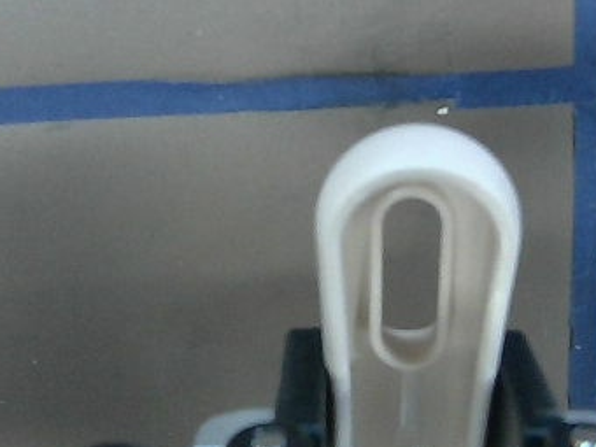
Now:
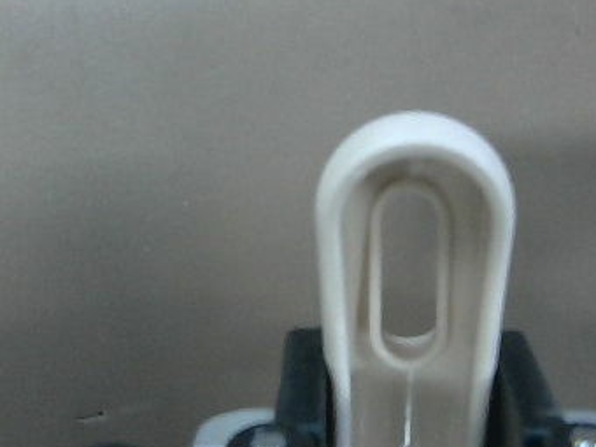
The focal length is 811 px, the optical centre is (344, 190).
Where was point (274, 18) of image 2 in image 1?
[108, 200]
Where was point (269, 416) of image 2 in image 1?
on the gripper
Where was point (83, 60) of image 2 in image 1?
out of view
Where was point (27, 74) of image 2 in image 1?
out of view
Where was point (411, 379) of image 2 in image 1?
moved
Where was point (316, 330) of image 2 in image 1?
on the gripper
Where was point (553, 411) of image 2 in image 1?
on the gripper
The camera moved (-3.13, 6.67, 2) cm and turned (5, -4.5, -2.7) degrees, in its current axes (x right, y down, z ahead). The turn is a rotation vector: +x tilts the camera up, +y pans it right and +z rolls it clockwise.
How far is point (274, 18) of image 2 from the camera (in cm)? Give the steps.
Same point in image 1: (108, 200)
Lens distortion: small
Corrected for the turn = (108, 200) rotated by (-5, 4.5, 2.7) degrees = (173, 261)
Shift in y = 261 - 18 = 243 px
Pixels from centre = 261 - 190 = 71 px
Depth = (focal length * move down - pixels from centre * move ahead) / shift = (811 * 6.67 - 71 * 2) / 243 = (5409.37 - 142) / 243 = 5267.37 / 243 = 21.7 cm
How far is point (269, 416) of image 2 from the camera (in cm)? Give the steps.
Same point in image 1: it moves with the camera, so can't triangulate
Depth by eye ≈ 11.9 cm
